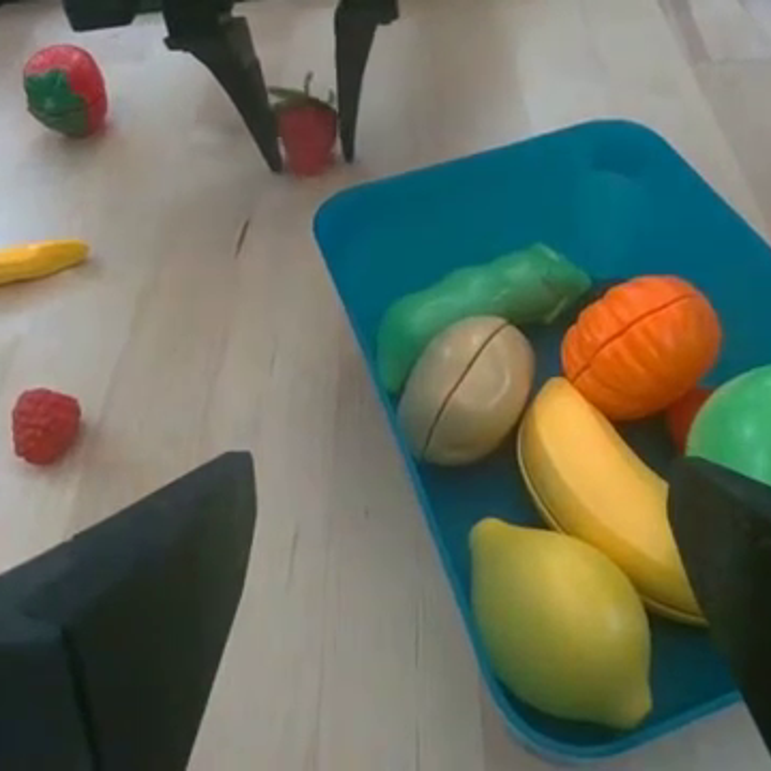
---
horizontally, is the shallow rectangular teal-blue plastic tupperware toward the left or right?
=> Right
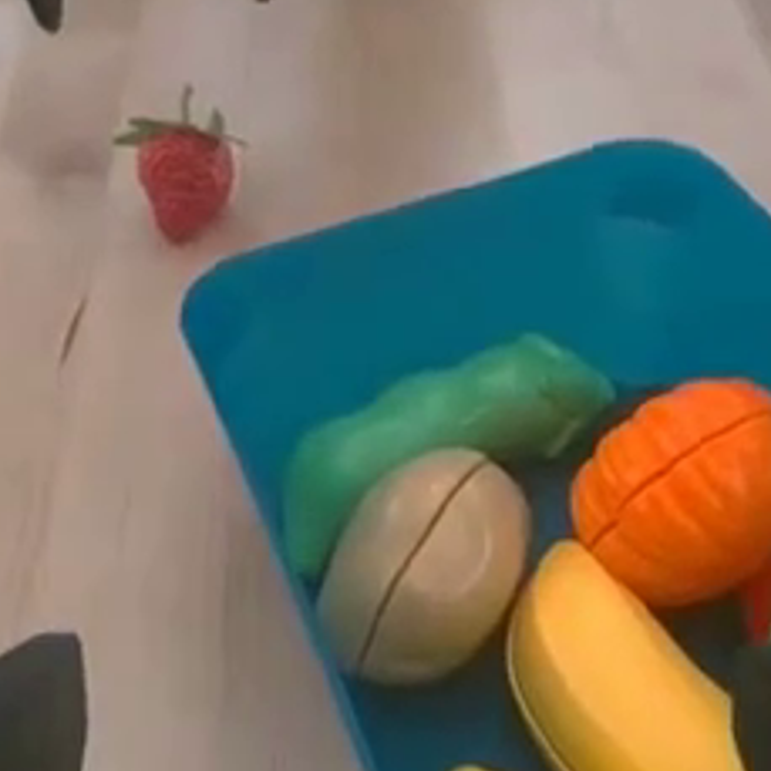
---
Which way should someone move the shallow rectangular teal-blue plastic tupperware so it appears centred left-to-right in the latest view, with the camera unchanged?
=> Left
